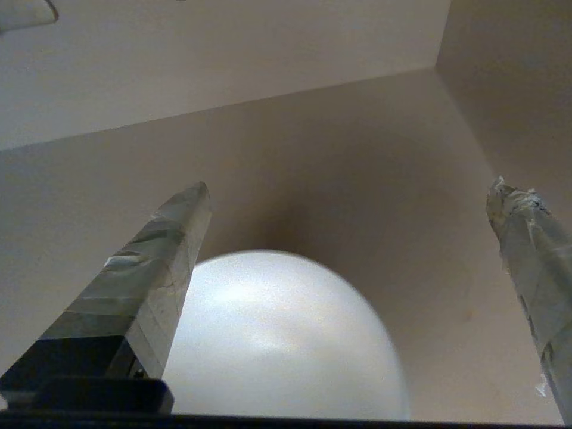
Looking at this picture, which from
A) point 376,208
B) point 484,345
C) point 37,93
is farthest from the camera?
point 37,93

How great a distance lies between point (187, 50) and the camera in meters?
0.243

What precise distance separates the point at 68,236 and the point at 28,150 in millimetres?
85

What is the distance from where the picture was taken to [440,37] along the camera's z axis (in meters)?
0.254

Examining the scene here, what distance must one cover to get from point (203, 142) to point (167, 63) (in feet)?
0.173

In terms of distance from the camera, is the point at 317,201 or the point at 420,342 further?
the point at 317,201

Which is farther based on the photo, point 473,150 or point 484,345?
point 473,150

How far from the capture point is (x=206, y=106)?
276 mm

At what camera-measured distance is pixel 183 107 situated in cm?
27.3

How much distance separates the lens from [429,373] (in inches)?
6.62

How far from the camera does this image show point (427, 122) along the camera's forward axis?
245mm

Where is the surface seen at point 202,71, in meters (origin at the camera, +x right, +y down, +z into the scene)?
(-0.053, -0.093, 0.255)

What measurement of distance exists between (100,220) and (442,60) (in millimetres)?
250

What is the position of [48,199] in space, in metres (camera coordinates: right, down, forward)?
(-0.149, -0.010, 0.256)

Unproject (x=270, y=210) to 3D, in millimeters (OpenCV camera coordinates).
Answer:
(-8, -2, 228)

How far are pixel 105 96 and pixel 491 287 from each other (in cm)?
25.9

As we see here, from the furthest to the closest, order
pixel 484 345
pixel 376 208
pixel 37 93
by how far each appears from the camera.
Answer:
pixel 37 93
pixel 376 208
pixel 484 345

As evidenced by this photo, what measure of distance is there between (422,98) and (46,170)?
25.8 centimetres

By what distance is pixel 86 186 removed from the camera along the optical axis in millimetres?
257

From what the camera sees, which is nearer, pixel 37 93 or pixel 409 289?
pixel 409 289

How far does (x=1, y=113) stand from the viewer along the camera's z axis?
10.31 inches

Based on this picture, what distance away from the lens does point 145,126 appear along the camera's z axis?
0.275 m

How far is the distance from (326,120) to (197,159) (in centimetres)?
9.0
